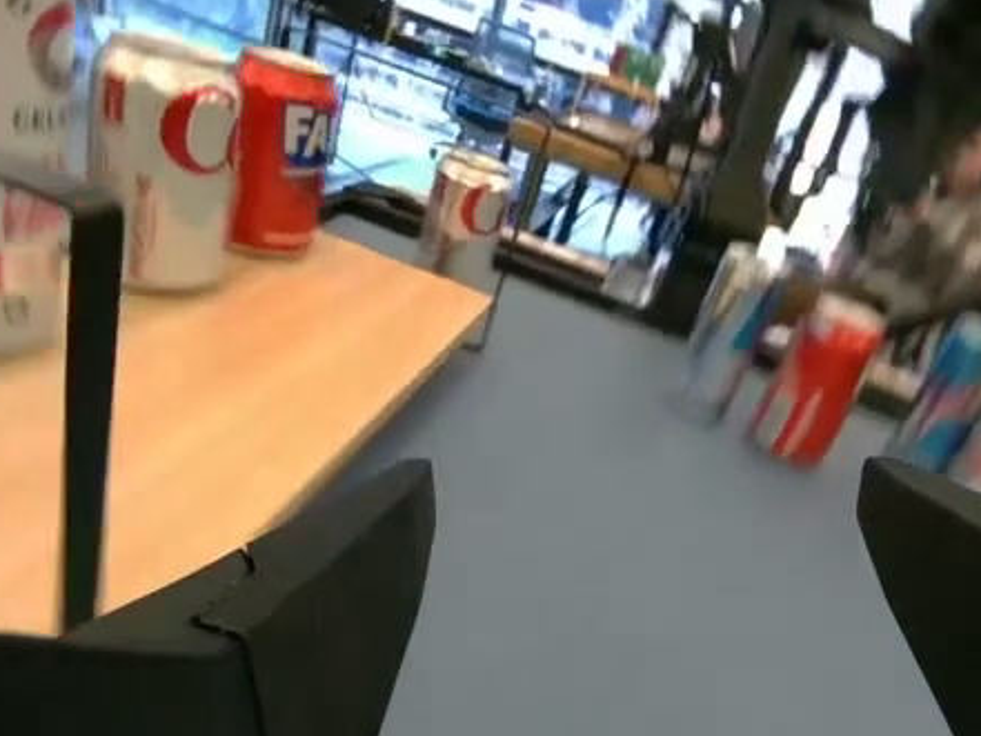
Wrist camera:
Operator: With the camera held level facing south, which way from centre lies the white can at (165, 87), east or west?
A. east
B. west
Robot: A
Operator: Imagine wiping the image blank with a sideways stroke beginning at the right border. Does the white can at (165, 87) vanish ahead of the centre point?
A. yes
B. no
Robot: B
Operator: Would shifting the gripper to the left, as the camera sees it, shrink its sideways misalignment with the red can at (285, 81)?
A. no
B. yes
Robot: B
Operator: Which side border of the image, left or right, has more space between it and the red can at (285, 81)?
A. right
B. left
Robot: A
